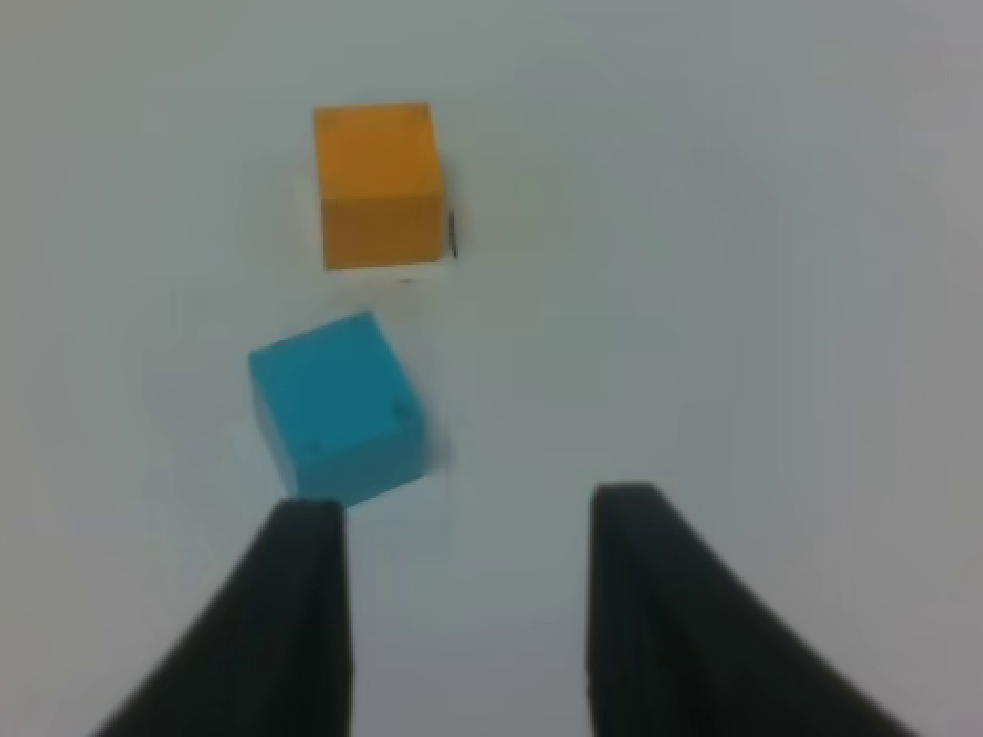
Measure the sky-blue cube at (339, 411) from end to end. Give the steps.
Real size ≈ 5.3 cm
Opposite edges: (308, 332), (373, 494)
Size in the image = √((373 - 308)² + (494 - 332)²) = 175 px
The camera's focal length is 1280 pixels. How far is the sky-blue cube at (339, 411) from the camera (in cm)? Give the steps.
Distance from the camera = focal length · real size / size in the image = 1280 · 5.3 / 175 = 38.8 cm
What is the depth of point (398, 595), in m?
0.371
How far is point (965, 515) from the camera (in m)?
0.394
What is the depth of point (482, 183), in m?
0.470
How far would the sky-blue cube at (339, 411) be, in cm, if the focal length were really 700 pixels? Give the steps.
Distance from the camera = focal length · real size / size in the image = 700 · 5.3 / 175 = 21.2 cm
